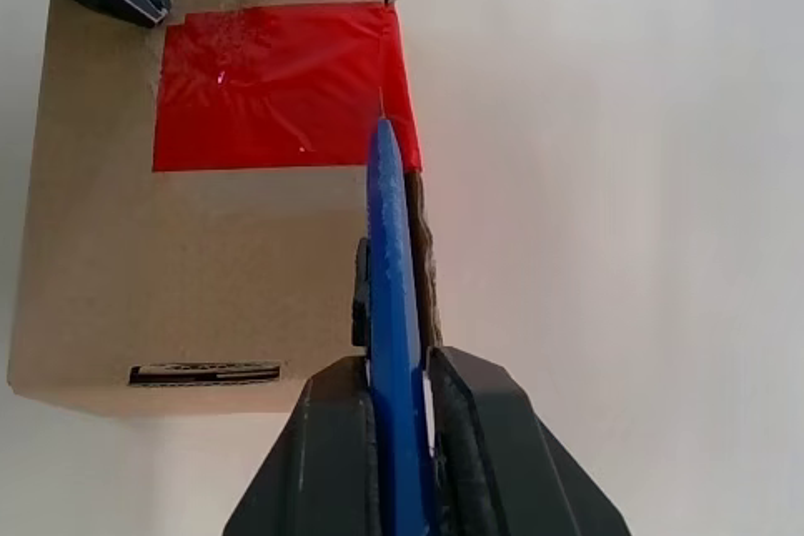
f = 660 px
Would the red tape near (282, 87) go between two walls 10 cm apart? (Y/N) Y
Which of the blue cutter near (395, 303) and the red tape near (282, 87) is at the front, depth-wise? Of the blue cutter near (395, 303) and the red tape near (282, 87), the camera is closer to the blue cutter.
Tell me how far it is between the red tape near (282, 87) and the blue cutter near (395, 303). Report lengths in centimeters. The vector from the red tape near (282, 87) to the blue cutter near (395, 303) has a length of 8.8 cm.
